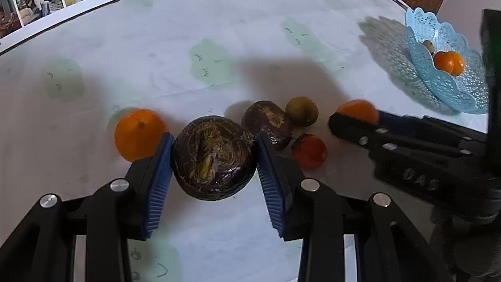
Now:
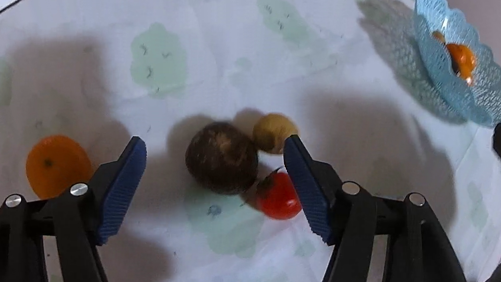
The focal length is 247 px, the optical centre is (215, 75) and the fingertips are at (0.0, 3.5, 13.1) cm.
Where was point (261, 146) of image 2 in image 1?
[292, 117]
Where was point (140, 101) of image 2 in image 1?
[201, 91]
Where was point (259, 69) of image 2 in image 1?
[286, 72]
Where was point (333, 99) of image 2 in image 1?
[342, 93]
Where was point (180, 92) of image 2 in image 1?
[231, 86]
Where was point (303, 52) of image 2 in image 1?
[318, 61]
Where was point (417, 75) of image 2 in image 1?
[410, 77]
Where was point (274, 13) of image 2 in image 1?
[293, 33]
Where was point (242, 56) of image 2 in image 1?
[273, 63]
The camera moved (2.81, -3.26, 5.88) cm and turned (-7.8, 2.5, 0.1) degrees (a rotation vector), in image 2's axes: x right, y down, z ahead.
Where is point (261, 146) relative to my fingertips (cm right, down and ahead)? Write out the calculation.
In image 1: (292, 117)
Lens distortion: small
Corrected for the turn = (292, 117) rotated by (7.8, -2.5, -0.1) degrees = (279, 83)
Parallax in y = 83 - 146 = -63 px
Pixels from centre = 83 - 75 = 8 px
Depth = (focal length * move down - pixels from centre * move ahead) / parallax = (247 * (-3.26) - 8 * 5.88) / (-63) = (-805.22 - 47.04) / (-63) = -852.26 / (-63) = 13.5 cm
Right of the camera ≈ 2.7 cm
Down from the camera ≈ 4.0 cm
From the fingertips = (right, down, depth) - fingertips = (2.7, 4.0, 13.5) - (0.0, 3.5, 13.1) = (2.7, 0.5, 0.4) cm
Is that point where the fingertips would close? maybe
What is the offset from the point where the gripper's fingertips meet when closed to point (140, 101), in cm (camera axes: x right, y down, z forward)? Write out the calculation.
In image 1: (201, 91)
Lens distortion: small
Corrected for the turn = (201, 91) rotated by (7.8, -2.5, -0.1) degrees = (190, 57)
Parallax in x = 190 - 140 = 50 px
Pixels from centre = 190 - 215 = -25 px
Depth = (focal length * move right - pixels from centre * move ahead) / parallax = (247 * 2.81 - (-25) * 5.88) / 50 = (694.07 - (-147)) / 50 = 841.07 / 50 = 16.8 cm
Right of the camera ≈ -5.3 cm
Down from the camera ≈ 1.8 cm
From the fingertips = (right, down, depth) - fingertips = (-5.3, 1.8, 16.8) - (0.0, 3.5, 13.1) = (-5.3, -1.7, 3.7) cm
Is that point where the fingertips would close? no
